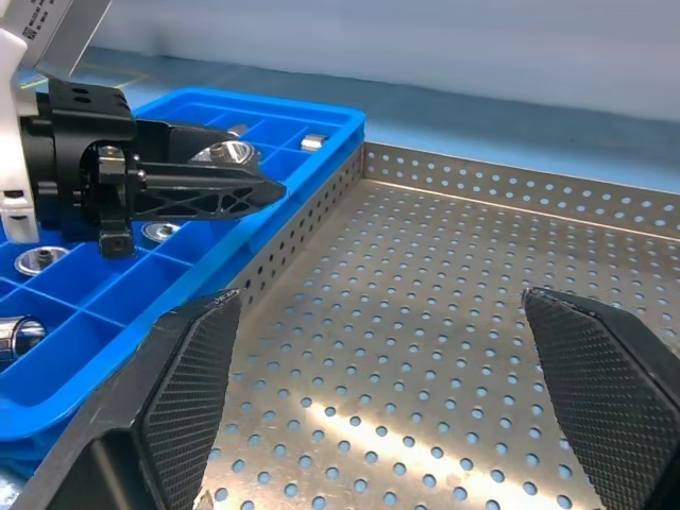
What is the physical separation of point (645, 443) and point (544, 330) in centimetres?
3.3

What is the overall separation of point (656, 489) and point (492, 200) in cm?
38.8

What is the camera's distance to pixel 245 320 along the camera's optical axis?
0.306 metres

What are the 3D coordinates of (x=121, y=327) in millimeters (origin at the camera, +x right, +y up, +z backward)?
(-120, -44, -241)

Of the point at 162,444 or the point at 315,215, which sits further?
the point at 315,215

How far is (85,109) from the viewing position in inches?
6.57

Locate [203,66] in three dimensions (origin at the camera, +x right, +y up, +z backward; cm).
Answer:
(-25.7, 37.1, -85.2)

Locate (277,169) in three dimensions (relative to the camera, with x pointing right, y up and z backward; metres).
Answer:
(-0.053, 0.080, -0.419)

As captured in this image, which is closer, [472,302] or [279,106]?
[472,302]

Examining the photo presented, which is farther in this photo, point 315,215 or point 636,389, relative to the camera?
point 315,215

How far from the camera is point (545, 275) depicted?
0.342 metres

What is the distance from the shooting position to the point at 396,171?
44.7 cm

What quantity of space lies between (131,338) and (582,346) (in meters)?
0.196

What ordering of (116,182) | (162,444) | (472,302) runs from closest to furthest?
(162,444)
(116,182)
(472,302)

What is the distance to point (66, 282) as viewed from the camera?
0.945 ft

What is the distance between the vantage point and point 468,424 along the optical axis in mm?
245

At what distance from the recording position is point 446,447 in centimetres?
23.4

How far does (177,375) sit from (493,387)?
0.793ft

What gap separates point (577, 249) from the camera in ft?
1.205

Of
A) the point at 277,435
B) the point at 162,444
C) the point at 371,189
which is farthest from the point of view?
the point at 371,189

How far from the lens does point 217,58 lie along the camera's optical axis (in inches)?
34.11

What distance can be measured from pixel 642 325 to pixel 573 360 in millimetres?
14

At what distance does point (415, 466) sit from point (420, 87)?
2.047ft
